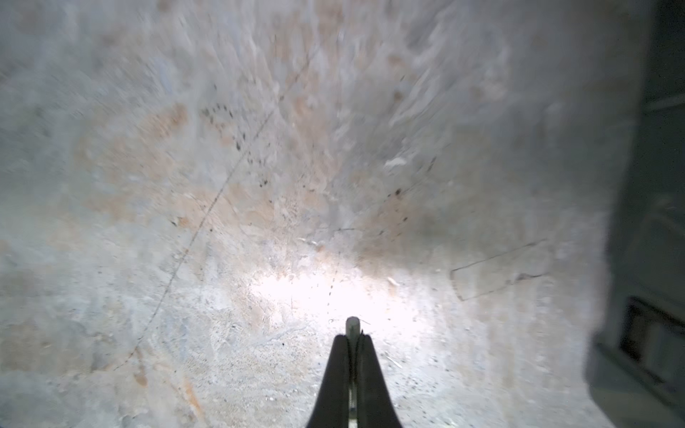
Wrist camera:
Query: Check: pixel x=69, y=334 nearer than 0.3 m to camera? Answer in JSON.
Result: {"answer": true}
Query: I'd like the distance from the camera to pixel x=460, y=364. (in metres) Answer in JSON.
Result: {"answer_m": 0.149}
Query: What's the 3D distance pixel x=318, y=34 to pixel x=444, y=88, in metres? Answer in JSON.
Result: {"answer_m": 0.074}
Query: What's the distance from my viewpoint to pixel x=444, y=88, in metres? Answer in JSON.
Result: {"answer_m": 0.129}
